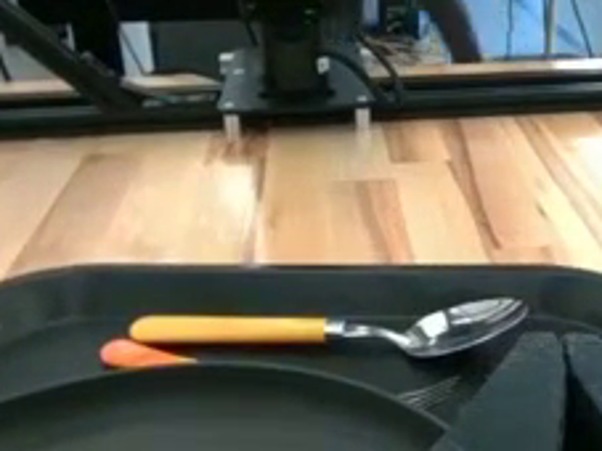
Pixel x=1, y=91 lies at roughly 83.1 cm from the camera.
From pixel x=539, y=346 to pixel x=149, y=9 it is 110.7 cm.
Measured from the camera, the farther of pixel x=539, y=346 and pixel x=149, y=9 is pixel x=149, y=9.
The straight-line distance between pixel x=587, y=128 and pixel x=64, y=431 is 50.0 cm.
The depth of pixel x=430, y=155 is 66.2 cm.
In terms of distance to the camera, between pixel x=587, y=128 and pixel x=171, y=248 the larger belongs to pixel x=587, y=128.
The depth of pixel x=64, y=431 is 35.5 cm.
